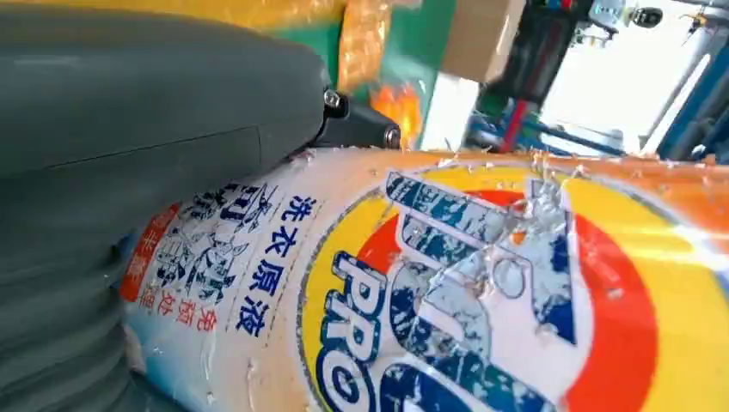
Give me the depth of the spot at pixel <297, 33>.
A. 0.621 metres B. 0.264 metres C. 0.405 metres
C
